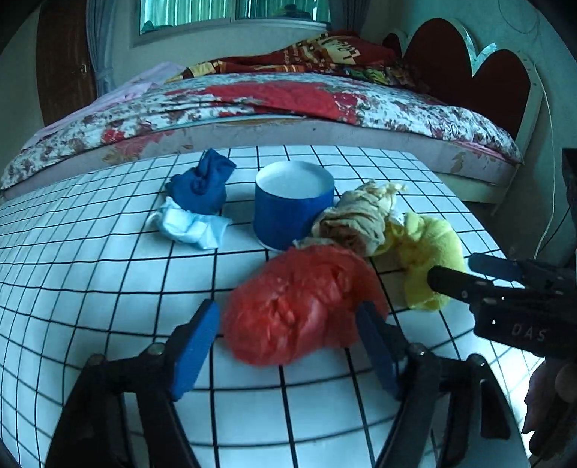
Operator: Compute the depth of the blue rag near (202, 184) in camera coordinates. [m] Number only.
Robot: 0.206
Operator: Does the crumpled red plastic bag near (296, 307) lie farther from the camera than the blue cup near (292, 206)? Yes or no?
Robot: no
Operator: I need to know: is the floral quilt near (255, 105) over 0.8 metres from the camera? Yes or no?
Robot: no
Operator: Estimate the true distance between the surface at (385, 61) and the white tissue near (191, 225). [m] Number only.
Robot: 1.330
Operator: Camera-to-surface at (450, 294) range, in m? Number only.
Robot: 0.117
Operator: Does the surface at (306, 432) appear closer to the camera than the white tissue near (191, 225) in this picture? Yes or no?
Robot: yes
